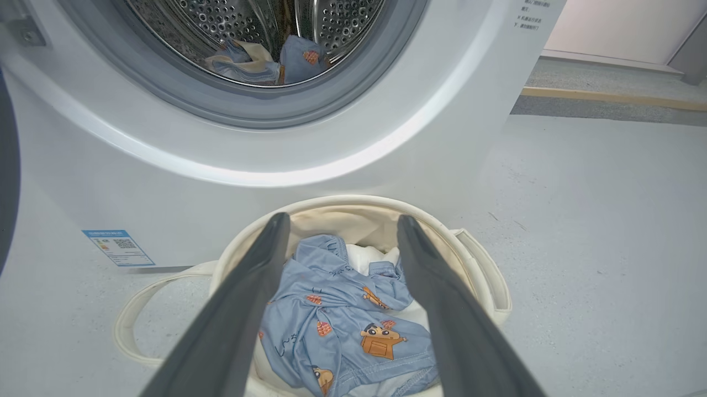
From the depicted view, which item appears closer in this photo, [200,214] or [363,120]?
[363,120]

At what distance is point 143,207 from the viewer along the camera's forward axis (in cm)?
37.2

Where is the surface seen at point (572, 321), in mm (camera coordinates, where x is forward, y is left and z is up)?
(514, -432, -256)

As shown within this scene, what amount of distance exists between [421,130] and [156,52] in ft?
1.01

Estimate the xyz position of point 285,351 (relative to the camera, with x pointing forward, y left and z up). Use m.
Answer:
(0.305, 0.075, -0.182)

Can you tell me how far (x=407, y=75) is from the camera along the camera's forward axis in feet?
0.98

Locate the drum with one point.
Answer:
(265, 55)

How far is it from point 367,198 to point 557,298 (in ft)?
1.57

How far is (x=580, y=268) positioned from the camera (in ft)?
1.98

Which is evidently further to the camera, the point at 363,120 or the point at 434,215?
the point at 434,215

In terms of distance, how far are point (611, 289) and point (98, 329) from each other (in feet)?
3.29

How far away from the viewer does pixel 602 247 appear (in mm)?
649

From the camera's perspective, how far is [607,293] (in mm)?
560

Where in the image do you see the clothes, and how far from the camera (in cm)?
[337, 320], 34.3 cm

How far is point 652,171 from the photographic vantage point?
0.89 metres

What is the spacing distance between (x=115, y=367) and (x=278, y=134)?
17.60 inches

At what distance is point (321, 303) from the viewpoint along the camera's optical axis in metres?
0.35

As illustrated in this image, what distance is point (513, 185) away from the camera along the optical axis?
791 mm

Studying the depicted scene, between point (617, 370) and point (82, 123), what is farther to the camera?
point (617, 370)
